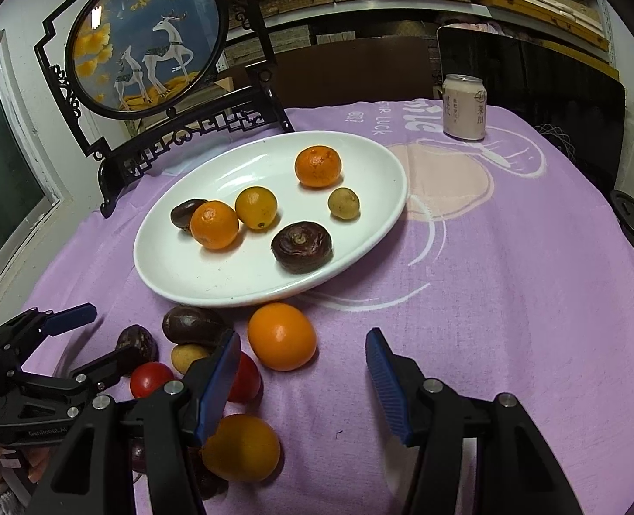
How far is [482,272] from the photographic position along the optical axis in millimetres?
159

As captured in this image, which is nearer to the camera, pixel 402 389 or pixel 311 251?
pixel 402 389

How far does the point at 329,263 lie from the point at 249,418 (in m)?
0.111

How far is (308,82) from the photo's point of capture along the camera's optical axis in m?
0.932

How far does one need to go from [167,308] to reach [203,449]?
135 mm

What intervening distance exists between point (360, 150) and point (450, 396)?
25.3 centimetres

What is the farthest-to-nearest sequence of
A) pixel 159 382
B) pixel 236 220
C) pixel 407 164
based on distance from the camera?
pixel 407 164
pixel 236 220
pixel 159 382

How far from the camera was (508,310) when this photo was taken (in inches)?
5.26

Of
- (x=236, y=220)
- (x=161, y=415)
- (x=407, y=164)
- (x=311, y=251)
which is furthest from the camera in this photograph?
(x=407, y=164)

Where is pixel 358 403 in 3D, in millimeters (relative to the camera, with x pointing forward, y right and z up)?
(123, 22, -76)

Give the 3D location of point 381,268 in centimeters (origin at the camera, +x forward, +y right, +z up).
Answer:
(18.4, 4.5, -0.8)

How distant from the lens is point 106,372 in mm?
119

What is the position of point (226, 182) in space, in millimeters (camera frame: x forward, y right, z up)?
(307, -110, 92)

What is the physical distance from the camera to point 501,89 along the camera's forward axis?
5.695 ft

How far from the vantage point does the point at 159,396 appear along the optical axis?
6.5 cm

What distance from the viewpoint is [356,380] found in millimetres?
133

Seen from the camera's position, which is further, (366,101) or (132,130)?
(132,130)

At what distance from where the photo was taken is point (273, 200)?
0.217 metres

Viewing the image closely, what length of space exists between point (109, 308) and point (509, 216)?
0.383 metres

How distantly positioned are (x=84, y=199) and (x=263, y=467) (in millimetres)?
1454

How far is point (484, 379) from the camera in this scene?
0.112 metres

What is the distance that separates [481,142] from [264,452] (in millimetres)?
405

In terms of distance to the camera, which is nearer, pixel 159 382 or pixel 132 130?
pixel 159 382
